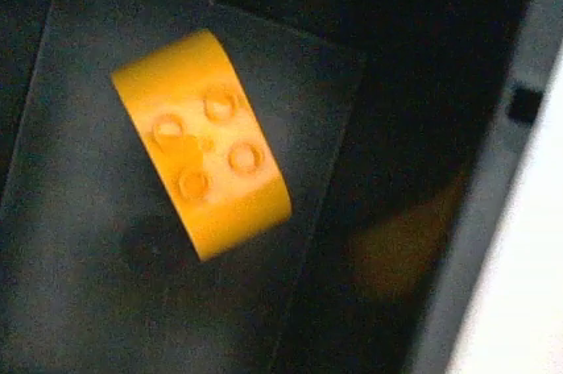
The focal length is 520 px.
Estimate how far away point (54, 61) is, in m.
0.156
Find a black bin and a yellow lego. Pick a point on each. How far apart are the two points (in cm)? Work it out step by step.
Black bin: pixel (11, 275), depth ≈ 16.2 cm
Yellow lego: pixel (183, 96), depth ≈ 13.8 cm
Difference across the image ≈ 7.5 cm
Depth difference = 16.2 - 13.8 = 2.4 cm
Total distance = √(difference across the image² + depth difference²) = √(7.5² + 2.4²) = 7.9 cm
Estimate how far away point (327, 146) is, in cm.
17.1
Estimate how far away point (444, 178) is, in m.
0.110
